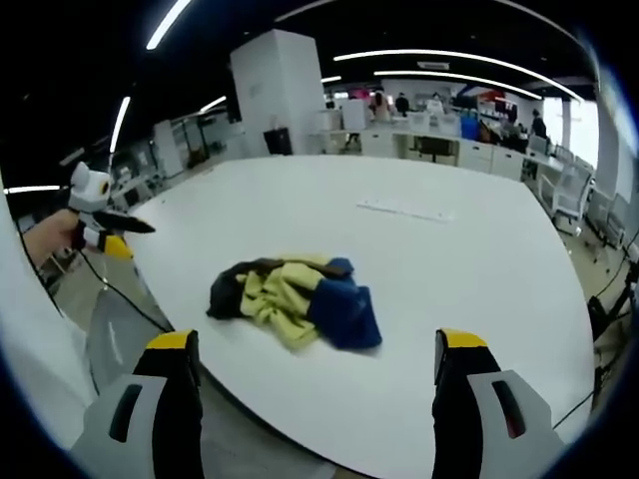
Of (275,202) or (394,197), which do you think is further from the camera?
(275,202)

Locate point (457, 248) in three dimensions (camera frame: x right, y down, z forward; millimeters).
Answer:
(322, 20, 403)

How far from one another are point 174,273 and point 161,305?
117 mm

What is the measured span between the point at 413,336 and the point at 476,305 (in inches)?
5.38

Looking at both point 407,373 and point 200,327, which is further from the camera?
point 200,327

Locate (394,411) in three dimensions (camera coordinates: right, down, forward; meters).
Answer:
(0.097, 0.211, 0.183)

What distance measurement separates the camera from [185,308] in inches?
14.76

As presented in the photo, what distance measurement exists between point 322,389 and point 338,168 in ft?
3.152

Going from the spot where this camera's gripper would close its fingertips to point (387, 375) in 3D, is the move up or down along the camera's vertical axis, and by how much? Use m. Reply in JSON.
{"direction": "down", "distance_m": 0.125}

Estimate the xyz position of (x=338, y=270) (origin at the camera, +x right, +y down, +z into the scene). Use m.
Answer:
(0.043, 0.057, 0.389)

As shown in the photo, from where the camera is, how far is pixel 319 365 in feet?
0.850

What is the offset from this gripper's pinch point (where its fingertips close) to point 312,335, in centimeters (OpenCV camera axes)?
(-1.7, 8.7, 16.5)

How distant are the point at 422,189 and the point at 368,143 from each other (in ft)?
6.180

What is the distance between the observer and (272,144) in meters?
2.439

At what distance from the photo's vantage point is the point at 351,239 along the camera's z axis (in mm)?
496

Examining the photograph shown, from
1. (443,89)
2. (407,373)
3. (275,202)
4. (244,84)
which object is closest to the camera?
(407,373)

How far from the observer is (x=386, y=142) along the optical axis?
7.094 ft

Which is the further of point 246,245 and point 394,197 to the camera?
point 394,197

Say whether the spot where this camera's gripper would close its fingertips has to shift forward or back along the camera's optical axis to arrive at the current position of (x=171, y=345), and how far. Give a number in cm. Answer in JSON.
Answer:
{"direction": "back", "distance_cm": 5.0}

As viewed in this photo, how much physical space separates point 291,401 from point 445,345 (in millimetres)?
232

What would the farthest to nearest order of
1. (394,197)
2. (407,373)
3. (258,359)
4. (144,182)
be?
(144,182), (394,197), (258,359), (407,373)

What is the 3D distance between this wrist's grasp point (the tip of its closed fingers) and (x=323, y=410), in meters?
0.175

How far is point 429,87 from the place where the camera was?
4.822 meters

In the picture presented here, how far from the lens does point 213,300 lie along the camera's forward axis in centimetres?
32.2

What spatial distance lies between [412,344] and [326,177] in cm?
79.0

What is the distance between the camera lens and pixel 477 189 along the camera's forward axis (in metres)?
0.640

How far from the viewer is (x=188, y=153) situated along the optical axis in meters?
5.302
